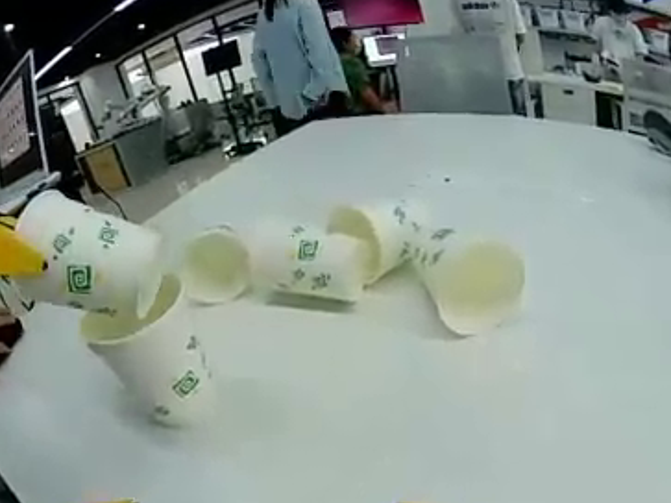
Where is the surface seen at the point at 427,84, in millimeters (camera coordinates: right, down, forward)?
(398, -691, 1467)

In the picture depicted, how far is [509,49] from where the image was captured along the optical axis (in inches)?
73.71

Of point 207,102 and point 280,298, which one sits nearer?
point 280,298

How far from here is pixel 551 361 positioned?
241 millimetres

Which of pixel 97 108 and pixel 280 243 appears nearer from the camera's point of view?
pixel 280 243

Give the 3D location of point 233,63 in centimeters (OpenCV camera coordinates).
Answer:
(-95.4, -200.8, 364.7)

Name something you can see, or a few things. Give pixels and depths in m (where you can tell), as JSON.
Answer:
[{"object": "large white oval table", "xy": [629, 402]}, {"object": "upright cup", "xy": [152, 355], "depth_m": 0.197}]

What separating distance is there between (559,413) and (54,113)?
667.7 cm

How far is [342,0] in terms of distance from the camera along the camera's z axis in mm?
2424

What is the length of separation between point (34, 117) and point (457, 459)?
71.2cm

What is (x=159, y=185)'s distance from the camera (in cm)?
405.8

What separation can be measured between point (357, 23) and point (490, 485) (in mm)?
2921

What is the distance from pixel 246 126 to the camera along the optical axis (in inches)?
183.43

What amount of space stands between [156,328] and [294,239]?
153mm

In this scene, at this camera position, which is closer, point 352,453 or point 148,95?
point 352,453

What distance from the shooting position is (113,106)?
4.44m

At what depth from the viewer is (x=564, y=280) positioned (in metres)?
0.32

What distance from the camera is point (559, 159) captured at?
2.039 feet
